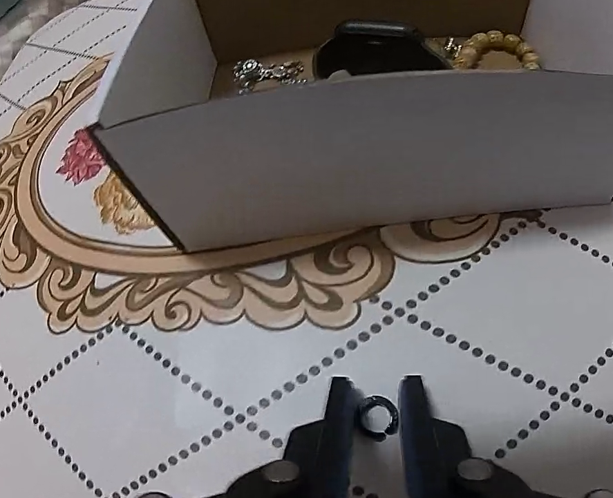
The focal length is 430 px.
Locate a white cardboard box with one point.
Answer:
(391, 161)

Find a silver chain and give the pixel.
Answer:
(267, 75)

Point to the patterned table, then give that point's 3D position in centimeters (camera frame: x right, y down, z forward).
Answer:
[612, 293], at (11.2, 1.5, 12.6)

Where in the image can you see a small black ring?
(379, 415)

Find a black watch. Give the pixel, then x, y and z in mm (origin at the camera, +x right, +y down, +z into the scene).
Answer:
(377,58), at (28, -84, 171)

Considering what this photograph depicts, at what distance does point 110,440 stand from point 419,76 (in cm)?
15.4

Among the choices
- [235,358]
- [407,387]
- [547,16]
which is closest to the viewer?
[407,387]

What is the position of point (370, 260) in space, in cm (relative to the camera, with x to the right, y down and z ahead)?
(2.2, 0.4, 14.9)

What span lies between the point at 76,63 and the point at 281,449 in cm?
29.5

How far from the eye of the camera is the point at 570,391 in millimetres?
114

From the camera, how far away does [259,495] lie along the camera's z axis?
0.07m

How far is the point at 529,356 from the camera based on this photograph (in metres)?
0.12

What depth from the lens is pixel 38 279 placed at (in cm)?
17.3

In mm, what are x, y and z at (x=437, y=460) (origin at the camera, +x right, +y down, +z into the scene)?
(27, 46, 80)

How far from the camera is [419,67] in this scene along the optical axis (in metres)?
0.17

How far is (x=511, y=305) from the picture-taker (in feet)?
0.43

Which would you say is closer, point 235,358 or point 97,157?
point 235,358

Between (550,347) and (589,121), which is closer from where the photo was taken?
(589,121)

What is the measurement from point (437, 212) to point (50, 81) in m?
0.29

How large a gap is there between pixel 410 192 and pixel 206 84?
0.12m

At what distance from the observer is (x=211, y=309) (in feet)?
0.49

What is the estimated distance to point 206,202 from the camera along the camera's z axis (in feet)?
0.44

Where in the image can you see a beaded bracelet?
(498, 51)
